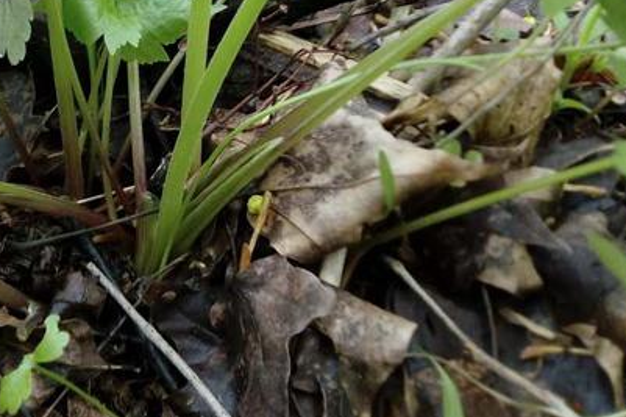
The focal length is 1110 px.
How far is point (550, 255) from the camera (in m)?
0.39
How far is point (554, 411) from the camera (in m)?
0.35
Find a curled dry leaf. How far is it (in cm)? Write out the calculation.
Location: (350, 183)
Opposite edges: (266, 225), (478, 163)
Size in pixels = sqrt((478 - 266)**2 + (225 - 163)**2) = 221 px
Actual size ~ 8.3 cm
Depth = focal length * actual size / size in pixels = 1110 * 8.3 / 221 = 41.7 cm
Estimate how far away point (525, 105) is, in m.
0.41
